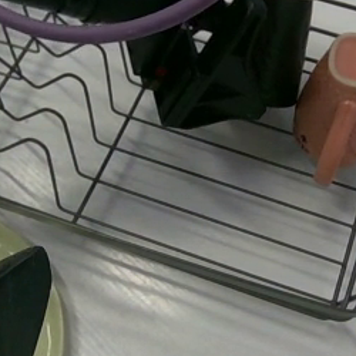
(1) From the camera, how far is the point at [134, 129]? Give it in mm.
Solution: Approximately 466 millimeters.
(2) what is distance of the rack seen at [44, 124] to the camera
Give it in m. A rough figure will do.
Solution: Approximately 0.47 meters.
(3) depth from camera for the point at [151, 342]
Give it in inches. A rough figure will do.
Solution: Approximately 15 inches.
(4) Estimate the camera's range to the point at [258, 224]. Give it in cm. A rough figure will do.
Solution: Approximately 42 centimeters.
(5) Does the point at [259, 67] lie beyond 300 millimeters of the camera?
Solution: Yes.
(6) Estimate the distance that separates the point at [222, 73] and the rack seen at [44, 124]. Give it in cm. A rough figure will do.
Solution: Approximately 19 centimeters.
